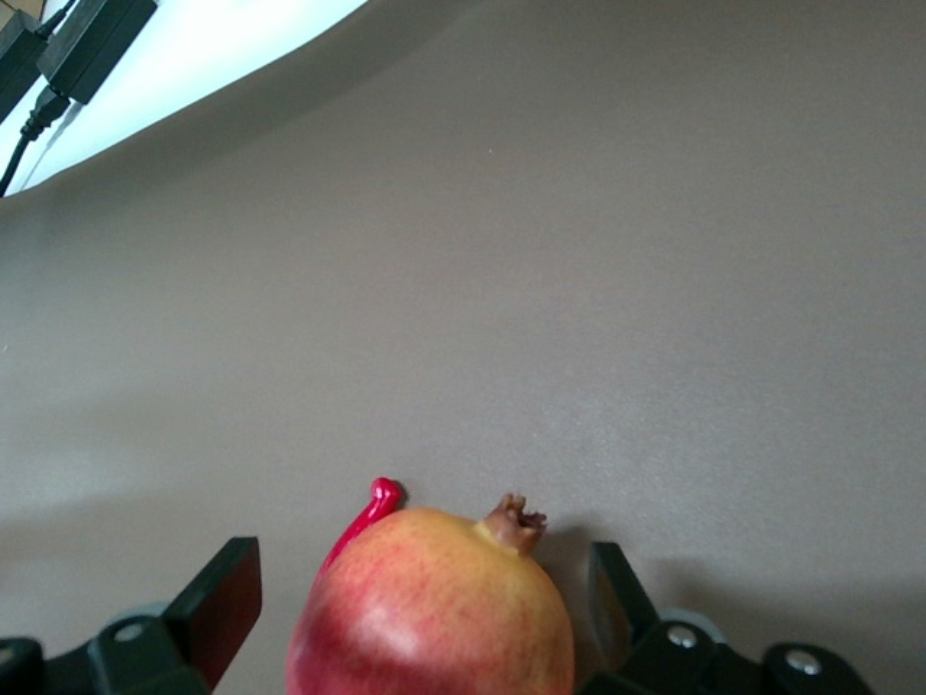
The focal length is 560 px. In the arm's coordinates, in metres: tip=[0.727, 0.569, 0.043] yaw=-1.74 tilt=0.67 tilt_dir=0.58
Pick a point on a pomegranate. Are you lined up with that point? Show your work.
Pomegranate: pixel (434, 616)
Going straight down, the gripper lands at: (429, 553)
Offset right in the picture ≈ 0.015 m
Offset up in the picture ≈ -0.015 m
Picture right, in the arm's axes = (cos(yaw), sin(yaw)) = (cos(-1.74), sin(-1.74)) = (-0.168, -0.986)
Picture up, in the arm's axes = (-sin(yaw), cos(yaw)) = (0.986, -0.168)
Move = offset right × picture right + offset up × picture up = 0.015 × (-0.168, -0.986) + (-0.015) × (0.986, -0.168) = (-0.017, -0.012) m
New position = tip + move = (0.727, 0.569) + (-0.017, -0.012) = (0.710, 0.557) m
Length of the move = √((-0.017)² + (-0.012)²) = 0.021 m
Lined up (within 0.02 m)? 0.021 ≥ 0.02, so no
